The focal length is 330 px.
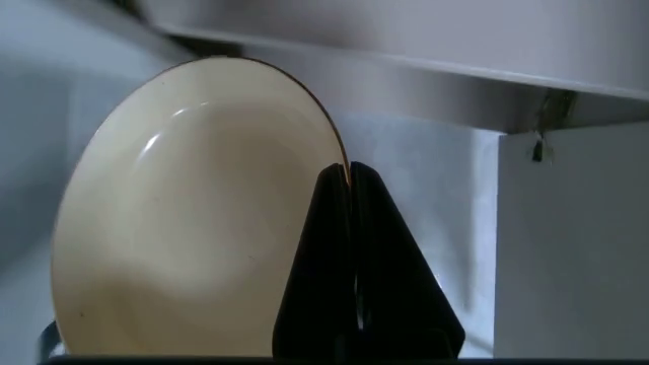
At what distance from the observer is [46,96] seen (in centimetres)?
62.6

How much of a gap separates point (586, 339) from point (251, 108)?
16.46 inches

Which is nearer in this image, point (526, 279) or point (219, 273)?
point (219, 273)

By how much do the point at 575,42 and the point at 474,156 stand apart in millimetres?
424

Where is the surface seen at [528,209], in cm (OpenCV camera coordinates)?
(28.3, 3.8, 44.7)

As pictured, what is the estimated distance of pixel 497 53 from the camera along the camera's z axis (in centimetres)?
24.0

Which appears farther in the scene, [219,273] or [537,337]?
[537,337]

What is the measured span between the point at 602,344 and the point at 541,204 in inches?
6.43

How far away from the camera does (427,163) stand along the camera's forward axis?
65.2 cm

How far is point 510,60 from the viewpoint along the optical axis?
0.240 metres

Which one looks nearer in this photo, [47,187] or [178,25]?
[178,25]

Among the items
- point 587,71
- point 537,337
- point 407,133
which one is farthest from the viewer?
point 407,133

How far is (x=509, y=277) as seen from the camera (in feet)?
1.677

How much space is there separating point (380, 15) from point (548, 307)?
1.344 ft

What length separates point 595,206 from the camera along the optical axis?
0.325 m

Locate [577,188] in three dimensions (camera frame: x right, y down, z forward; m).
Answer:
(0.274, 0.007, 0.350)

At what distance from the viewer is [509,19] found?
0.236 meters

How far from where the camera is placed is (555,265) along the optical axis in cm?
39.4

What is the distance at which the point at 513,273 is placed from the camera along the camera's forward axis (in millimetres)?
499

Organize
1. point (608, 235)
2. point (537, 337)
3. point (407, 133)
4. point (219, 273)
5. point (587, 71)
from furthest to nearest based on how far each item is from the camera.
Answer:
point (407, 133)
point (537, 337)
point (608, 235)
point (587, 71)
point (219, 273)

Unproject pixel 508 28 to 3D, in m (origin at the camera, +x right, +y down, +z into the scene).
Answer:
(0.135, -0.111, 0.237)

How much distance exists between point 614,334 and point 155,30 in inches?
19.33

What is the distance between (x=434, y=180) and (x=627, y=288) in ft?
1.236
